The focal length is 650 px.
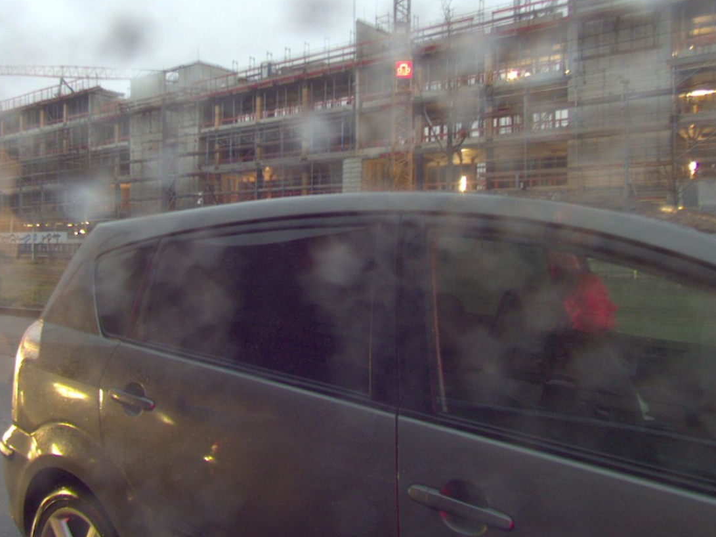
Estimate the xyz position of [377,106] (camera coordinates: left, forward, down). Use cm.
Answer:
(-141, 5246, -1255)

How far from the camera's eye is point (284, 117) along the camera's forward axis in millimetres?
57370

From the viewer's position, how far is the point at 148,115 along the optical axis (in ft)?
220

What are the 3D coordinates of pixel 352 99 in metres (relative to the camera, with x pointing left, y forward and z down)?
(0.55, 53.76, -13.50)

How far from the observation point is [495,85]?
34.7 feet

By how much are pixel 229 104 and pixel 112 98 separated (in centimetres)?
2118

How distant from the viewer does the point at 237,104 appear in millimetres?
63587

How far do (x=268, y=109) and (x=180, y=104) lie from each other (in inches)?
389

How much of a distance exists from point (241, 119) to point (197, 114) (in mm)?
6028

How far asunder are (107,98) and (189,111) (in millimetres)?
17614

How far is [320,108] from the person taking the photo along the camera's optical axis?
55.6 m

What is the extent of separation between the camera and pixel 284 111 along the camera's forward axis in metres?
57.6

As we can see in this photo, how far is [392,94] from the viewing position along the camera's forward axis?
156 feet

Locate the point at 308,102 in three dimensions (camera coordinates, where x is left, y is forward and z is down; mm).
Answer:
(4373, 56441, -14012)

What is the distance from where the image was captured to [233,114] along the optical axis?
67.7 meters

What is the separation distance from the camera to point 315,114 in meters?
55.4
